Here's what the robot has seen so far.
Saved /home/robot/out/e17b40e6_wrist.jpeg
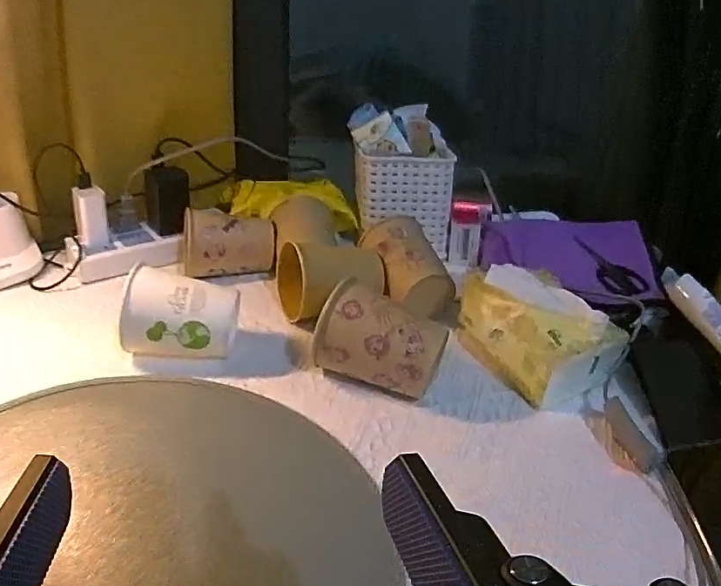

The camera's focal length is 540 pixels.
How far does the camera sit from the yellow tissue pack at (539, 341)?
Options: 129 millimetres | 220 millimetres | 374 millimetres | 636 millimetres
374 millimetres
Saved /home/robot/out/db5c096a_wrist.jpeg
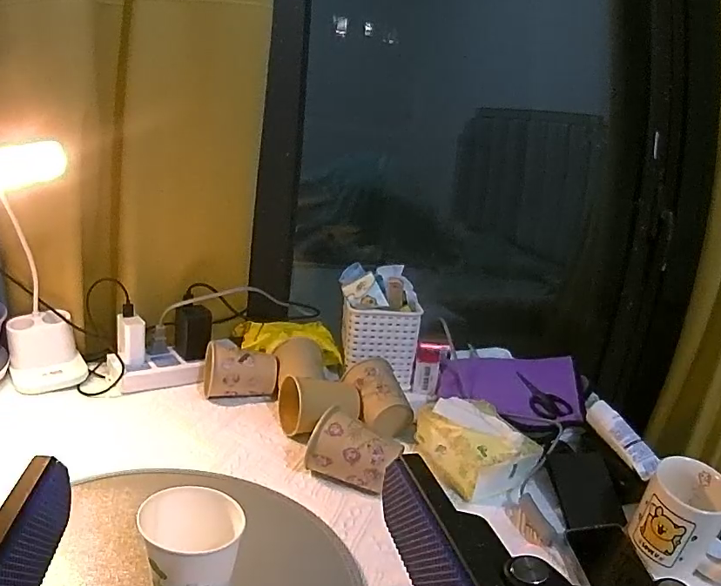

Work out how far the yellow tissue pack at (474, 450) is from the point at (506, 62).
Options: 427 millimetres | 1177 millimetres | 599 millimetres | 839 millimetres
839 millimetres
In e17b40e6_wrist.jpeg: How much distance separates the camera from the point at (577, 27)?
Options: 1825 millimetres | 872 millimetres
872 millimetres
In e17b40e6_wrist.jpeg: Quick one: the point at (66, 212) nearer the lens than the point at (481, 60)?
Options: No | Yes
Yes
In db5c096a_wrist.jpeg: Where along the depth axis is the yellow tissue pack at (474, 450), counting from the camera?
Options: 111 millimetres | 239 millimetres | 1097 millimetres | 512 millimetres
512 millimetres
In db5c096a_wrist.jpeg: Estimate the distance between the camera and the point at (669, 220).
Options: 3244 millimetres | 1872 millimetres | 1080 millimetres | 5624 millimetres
1080 millimetres
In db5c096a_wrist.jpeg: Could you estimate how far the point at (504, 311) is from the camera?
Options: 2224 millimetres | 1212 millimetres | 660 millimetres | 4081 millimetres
1212 millimetres
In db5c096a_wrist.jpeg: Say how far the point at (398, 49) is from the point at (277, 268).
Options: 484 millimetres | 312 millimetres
484 millimetres
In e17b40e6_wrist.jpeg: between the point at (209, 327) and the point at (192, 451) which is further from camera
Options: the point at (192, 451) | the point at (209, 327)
the point at (209, 327)
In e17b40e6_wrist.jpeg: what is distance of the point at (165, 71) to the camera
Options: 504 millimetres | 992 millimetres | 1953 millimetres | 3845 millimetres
504 millimetres
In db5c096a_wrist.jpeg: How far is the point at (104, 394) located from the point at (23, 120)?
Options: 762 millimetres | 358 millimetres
358 millimetres
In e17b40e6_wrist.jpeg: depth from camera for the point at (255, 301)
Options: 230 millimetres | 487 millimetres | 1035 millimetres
487 millimetres
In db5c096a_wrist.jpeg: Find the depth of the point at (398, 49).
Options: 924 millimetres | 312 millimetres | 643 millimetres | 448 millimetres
924 millimetres
